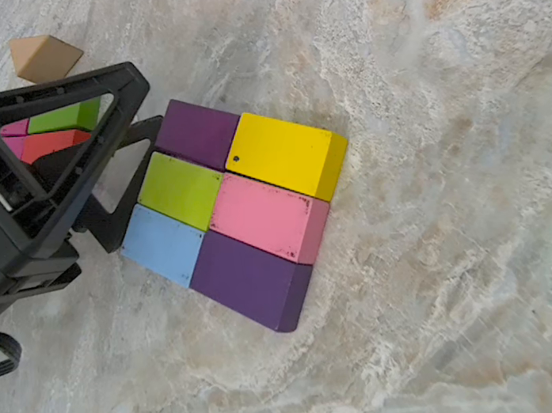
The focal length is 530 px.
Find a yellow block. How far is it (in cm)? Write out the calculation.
Pixel: (284, 153)
Endpoints: (278, 185), (296, 124)
Size in pixels = √((296 − 278)² + (185 − 124)²) = 64 px
Actual size ≈ 3.0 cm
Distance = focal length × actual size / size in pixels = 530 × 3.0 / 64 = 24.8 cm
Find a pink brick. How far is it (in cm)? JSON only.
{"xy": [263, 216], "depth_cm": 26.1}
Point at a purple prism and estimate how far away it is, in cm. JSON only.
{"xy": [241, 275], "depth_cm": 25.8}
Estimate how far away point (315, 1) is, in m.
0.297
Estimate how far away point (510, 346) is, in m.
0.203
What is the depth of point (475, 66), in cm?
23.8
